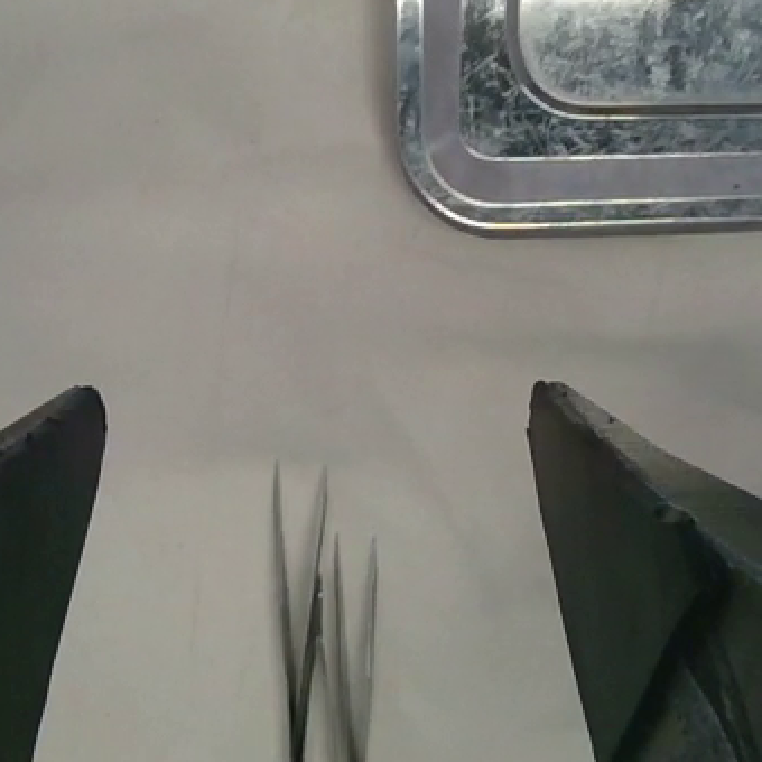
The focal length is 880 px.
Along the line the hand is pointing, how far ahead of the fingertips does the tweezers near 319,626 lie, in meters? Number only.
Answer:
0.024
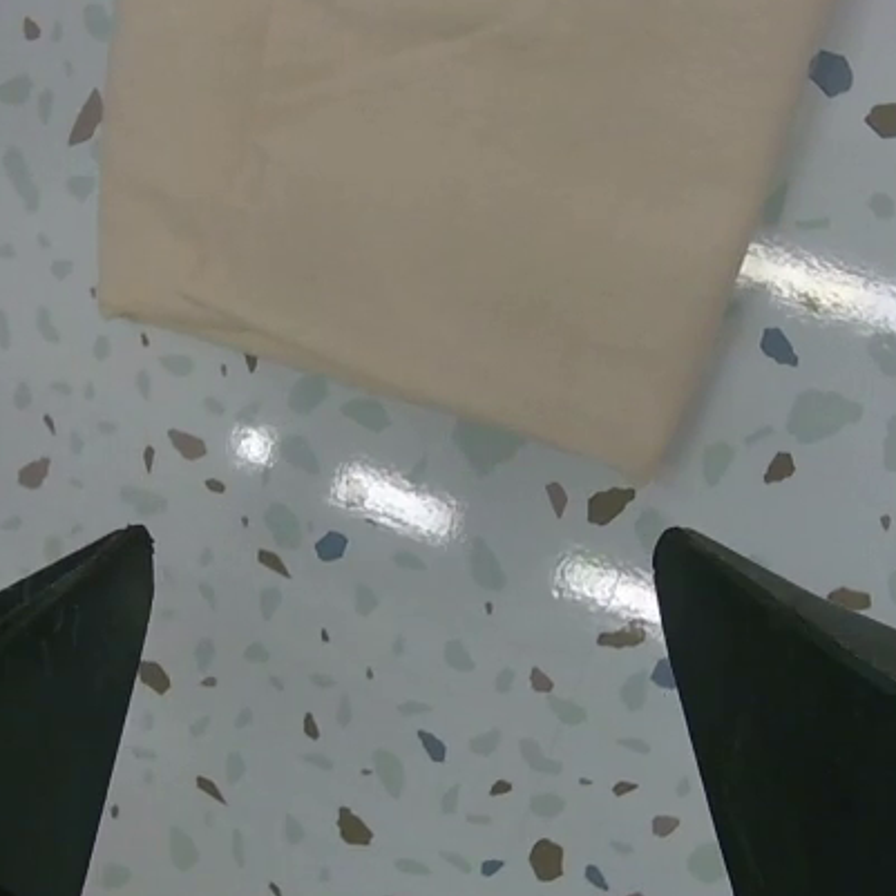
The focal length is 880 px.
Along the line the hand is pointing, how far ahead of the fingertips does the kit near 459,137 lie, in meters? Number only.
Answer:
0.194
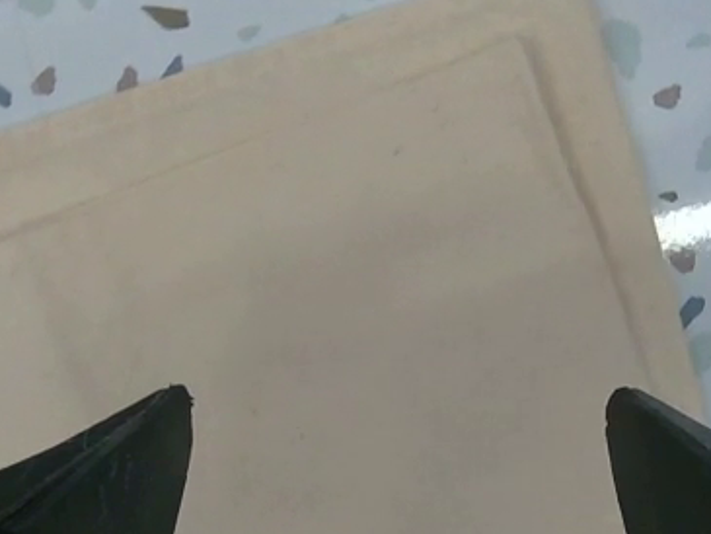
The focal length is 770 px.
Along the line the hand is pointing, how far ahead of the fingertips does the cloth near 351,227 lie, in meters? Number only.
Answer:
0.121
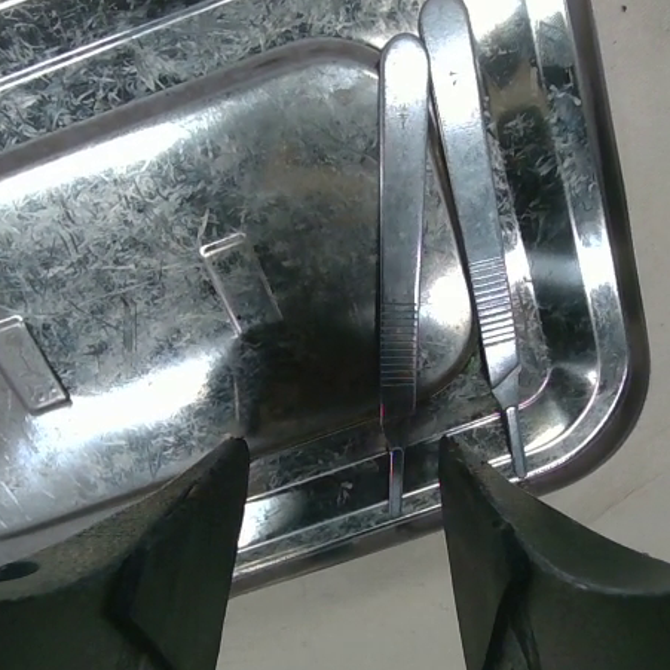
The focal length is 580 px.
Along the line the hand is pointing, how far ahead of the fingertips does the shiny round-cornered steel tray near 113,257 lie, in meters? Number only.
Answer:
0.030
